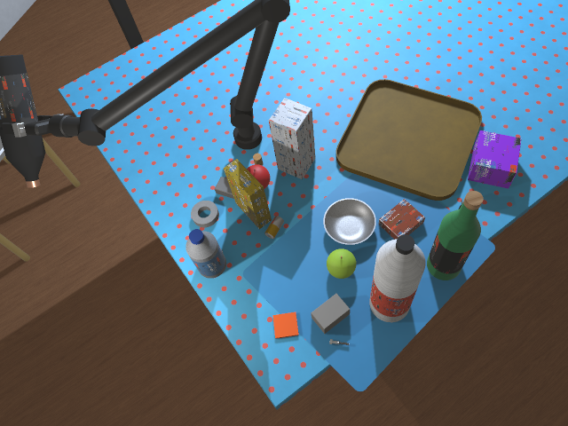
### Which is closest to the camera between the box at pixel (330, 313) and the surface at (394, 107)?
box at pixel (330, 313)

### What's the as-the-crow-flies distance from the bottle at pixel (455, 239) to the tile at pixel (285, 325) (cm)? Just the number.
40.4

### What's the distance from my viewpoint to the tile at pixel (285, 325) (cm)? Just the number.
112.1

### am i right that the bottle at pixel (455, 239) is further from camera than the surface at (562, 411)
No.

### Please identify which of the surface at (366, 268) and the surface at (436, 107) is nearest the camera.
surface at (366, 268)

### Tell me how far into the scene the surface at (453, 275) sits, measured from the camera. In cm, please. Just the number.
111.8

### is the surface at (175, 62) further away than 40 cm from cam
Yes.

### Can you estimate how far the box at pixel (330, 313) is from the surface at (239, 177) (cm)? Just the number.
35.3

